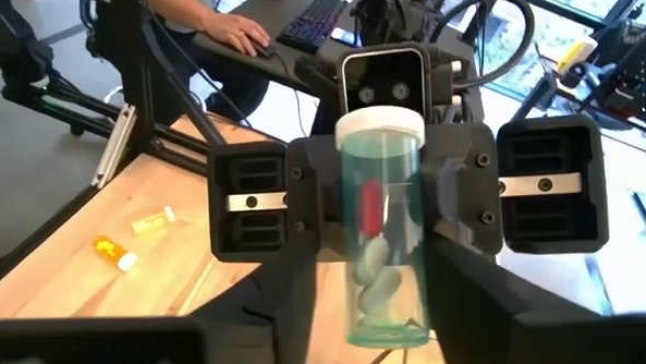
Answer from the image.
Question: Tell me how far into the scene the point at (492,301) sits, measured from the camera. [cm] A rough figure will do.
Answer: 6

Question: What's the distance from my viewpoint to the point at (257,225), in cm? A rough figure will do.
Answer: 19

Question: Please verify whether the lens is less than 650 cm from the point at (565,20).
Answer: yes

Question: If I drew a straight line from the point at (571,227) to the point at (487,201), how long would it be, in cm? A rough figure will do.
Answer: 5

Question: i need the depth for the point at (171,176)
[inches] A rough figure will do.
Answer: 27

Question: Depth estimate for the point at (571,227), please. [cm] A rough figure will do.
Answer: 17

